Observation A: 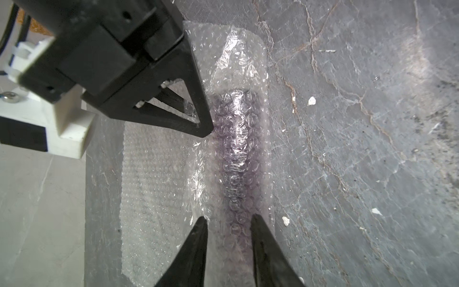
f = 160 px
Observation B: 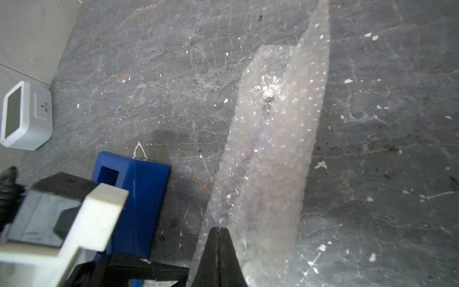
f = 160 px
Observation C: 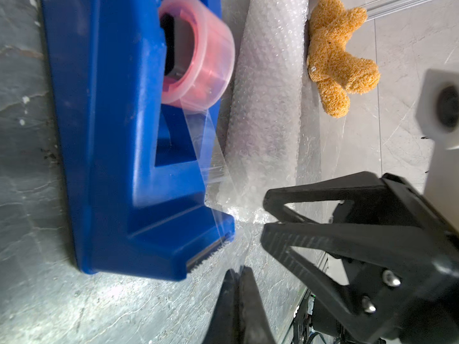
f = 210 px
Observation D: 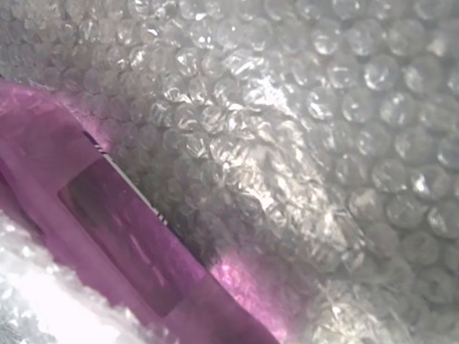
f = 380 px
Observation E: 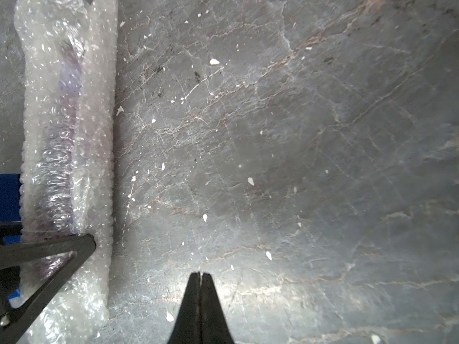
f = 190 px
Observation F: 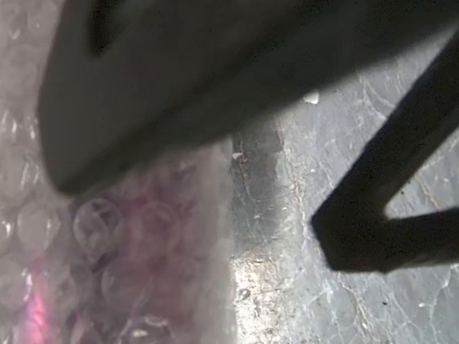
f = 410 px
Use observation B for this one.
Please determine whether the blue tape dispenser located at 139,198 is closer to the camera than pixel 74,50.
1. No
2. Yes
2.
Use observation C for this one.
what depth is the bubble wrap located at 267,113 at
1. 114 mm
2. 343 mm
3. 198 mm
3.
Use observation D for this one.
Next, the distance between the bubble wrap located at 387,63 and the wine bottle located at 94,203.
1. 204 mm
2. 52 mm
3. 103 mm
3.
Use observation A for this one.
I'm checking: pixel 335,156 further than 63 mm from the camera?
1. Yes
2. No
1.
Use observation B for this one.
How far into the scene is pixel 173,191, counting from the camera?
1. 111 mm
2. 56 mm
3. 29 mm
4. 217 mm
4.
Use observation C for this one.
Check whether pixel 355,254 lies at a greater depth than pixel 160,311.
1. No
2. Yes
1.
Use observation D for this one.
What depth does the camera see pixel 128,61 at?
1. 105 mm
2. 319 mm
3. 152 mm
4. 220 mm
3.
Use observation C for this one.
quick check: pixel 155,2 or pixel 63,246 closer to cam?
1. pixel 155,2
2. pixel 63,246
1.
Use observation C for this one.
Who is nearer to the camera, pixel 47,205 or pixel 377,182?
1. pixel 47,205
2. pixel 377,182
1.
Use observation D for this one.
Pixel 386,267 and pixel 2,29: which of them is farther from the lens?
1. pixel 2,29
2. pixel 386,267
1.
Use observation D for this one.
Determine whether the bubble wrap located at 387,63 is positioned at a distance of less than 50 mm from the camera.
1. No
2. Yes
1.
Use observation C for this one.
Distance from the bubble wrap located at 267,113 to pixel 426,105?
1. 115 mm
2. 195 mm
1.
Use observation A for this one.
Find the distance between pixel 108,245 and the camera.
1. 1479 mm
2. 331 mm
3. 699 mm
2.
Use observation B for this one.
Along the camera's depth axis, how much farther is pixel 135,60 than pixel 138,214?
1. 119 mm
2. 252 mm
1.
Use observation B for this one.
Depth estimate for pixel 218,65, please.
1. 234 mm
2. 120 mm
1.
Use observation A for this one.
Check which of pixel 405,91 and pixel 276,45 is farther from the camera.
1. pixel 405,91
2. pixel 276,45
2.
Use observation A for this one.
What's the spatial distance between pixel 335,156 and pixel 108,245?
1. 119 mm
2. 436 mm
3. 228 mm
2.
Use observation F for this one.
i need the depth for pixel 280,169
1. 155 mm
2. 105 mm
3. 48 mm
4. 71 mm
1.
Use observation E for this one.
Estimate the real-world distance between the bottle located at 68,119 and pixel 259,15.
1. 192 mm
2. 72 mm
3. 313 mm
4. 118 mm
1.
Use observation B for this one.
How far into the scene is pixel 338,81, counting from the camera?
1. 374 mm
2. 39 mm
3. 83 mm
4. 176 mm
4.
